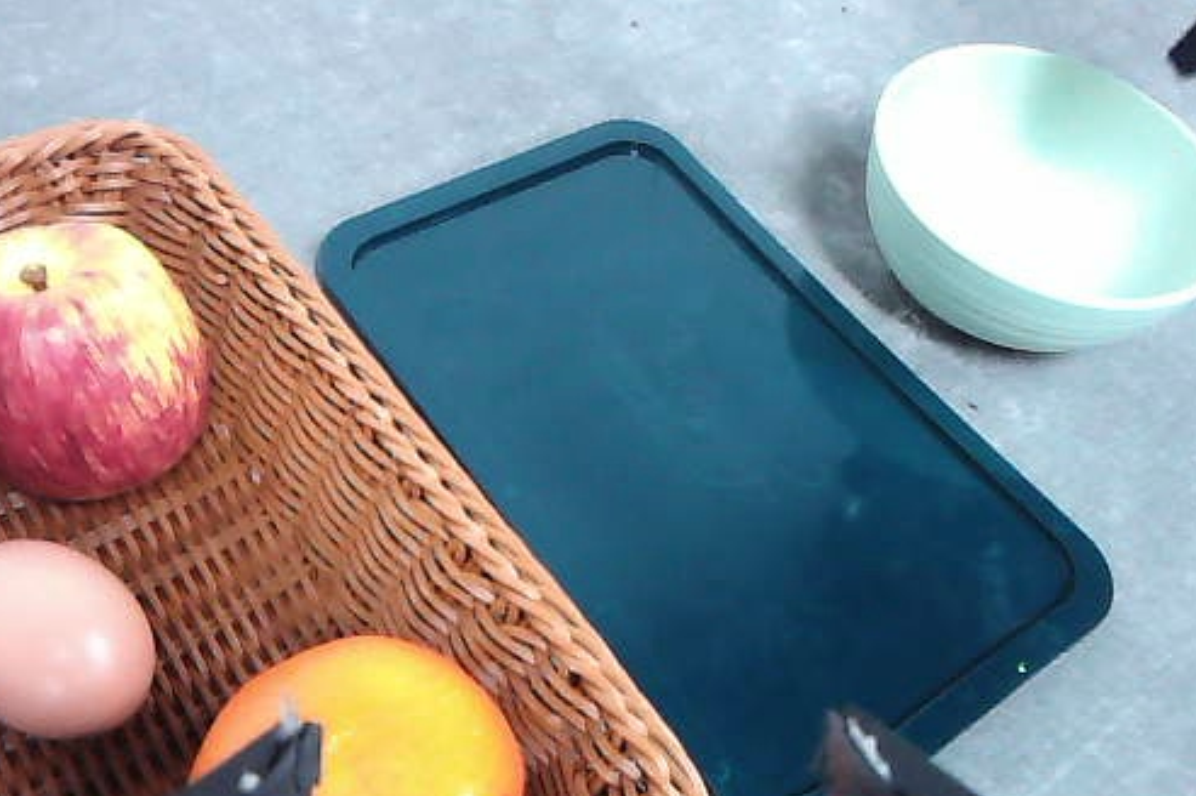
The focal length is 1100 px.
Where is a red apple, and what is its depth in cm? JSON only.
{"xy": [61, 360], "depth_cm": 27.9}
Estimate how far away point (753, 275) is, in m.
0.431
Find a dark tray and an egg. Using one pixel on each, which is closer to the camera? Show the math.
Dark tray: pixel (712, 447), depth: about 38.3 cm
Egg: pixel (47, 637), depth: about 26.6 cm
Compare the depths: 26.6 < 38.3
Answer: egg
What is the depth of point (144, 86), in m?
0.448
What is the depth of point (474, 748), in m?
0.246
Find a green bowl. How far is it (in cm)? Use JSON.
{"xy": [1049, 190], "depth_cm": 49.2}
